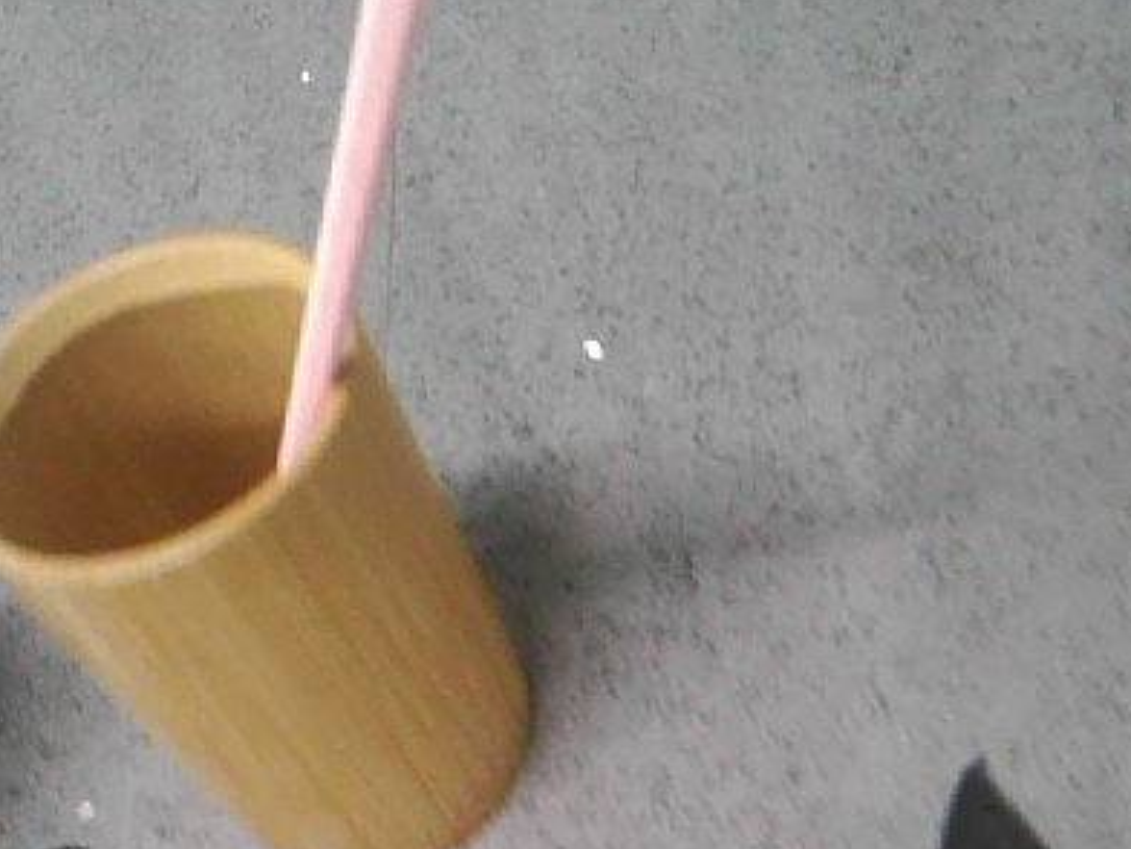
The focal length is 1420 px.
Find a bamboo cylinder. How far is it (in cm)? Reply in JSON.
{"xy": [295, 625], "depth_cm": 25.8}
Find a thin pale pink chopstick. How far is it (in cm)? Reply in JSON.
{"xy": [362, 108], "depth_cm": 19.9}
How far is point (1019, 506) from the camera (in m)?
0.35
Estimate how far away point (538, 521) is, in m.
0.39
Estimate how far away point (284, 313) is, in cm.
28.2
